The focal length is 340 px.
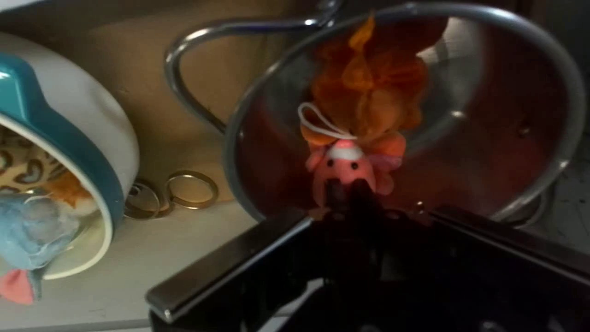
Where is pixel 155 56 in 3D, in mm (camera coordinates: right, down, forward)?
(-70, -55, 170)

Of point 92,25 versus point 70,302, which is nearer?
point 92,25

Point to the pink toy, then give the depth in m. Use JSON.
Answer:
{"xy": [347, 167], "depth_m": 0.155}

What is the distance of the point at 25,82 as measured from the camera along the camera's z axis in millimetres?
127

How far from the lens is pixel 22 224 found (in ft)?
0.563

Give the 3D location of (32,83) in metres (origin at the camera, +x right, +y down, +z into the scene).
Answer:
(-0.102, -0.032, 0.131)

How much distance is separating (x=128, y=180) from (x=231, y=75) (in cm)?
8.2

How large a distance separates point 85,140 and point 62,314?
0.107 metres

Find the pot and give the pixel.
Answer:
[521,101]

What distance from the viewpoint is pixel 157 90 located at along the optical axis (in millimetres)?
182

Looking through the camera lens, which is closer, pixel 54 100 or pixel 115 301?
pixel 54 100

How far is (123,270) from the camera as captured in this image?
0.205m

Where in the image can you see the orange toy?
[385,101]

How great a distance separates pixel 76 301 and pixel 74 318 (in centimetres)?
1.1

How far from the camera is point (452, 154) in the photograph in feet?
0.555

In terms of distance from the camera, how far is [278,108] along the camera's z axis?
0.164 metres

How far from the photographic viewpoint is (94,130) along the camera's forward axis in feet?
0.532

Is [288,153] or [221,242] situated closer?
[288,153]

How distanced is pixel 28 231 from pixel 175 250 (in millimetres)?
75

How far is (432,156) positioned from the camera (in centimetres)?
17.6
